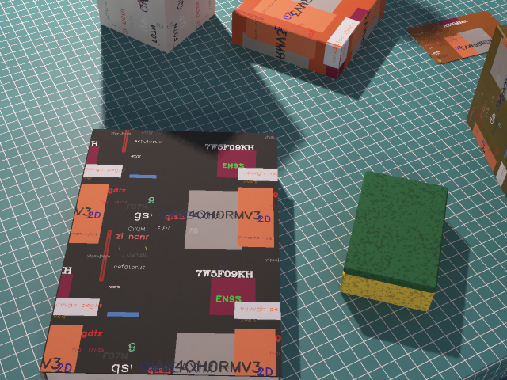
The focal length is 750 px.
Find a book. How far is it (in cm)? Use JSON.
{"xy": [171, 261], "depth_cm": 45.2}
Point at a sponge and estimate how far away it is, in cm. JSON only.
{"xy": [396, 241], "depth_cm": 47.6}
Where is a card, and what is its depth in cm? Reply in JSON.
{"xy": [456, 36], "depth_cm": 66.9}
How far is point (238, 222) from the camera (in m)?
0.474
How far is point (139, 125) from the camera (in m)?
0.581
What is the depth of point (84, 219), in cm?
47.2
